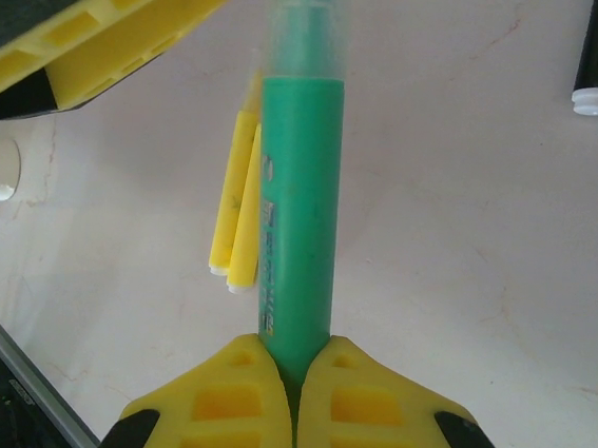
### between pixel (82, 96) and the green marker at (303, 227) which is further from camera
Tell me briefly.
Of pixel (82, 96) and the green marker at (303, 227), the camera is farther from pixel (82, 96).

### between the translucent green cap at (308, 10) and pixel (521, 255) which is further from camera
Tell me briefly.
Of the translucent green cap at (308, 10) and pixel (521, 255), the camera is farther from pixel (521, 255).

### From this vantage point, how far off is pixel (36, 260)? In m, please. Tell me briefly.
The distance between the lens and pixel (36, 260) is 0.391 m.

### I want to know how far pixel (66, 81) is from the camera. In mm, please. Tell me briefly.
Measured from the camera, pixel (66, 81) is 109 mm away.

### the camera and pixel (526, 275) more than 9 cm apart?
yes

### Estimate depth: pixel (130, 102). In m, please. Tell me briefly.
Pixel (130, 102) appears at a camera distance of 0.313 m.

